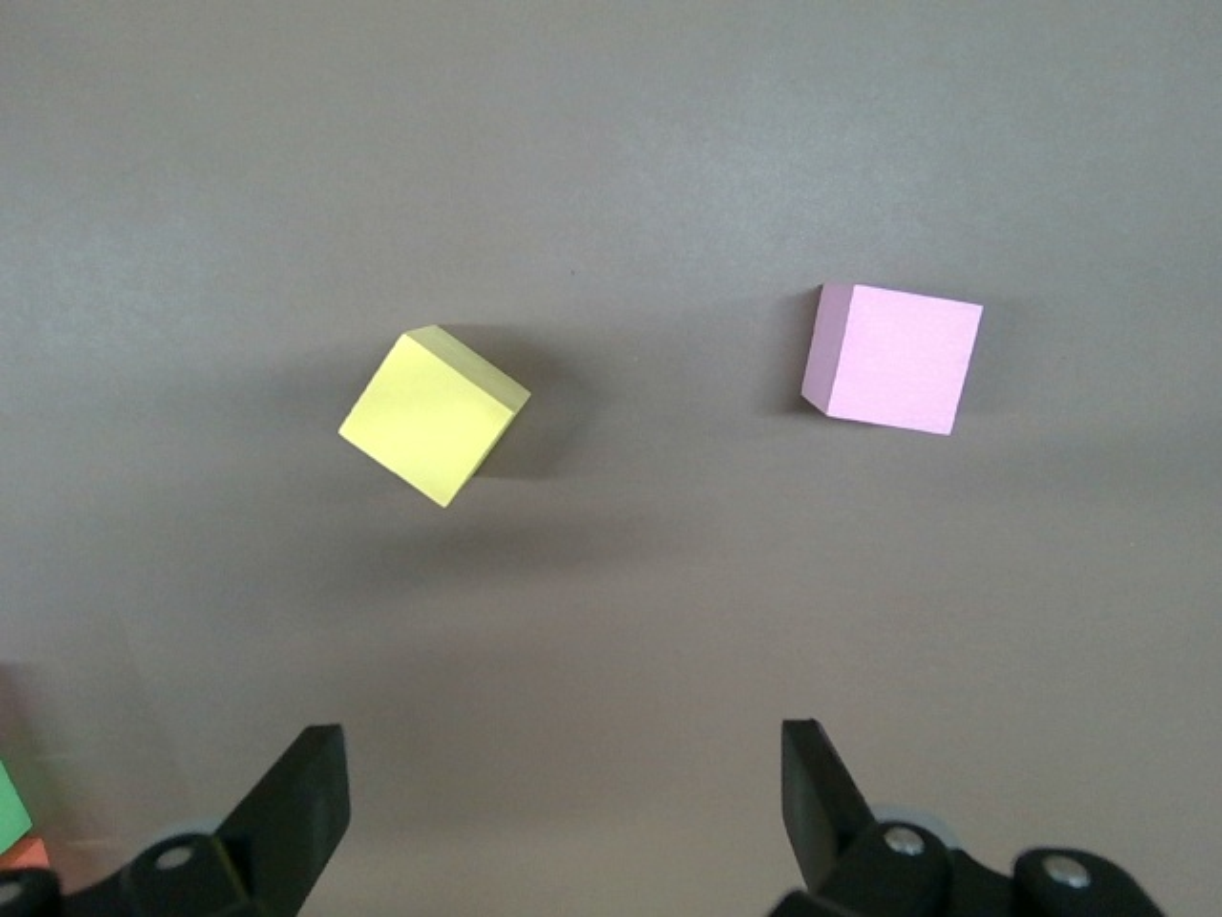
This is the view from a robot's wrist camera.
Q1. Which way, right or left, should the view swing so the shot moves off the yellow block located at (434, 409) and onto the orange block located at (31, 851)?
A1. left

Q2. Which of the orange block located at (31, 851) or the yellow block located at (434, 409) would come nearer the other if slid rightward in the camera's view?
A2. the orange block

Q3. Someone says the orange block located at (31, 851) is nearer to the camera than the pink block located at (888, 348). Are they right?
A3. no

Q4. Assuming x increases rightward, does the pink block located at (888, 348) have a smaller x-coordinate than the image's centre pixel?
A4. no

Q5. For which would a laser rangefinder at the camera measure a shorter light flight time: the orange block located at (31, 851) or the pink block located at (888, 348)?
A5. the pink block

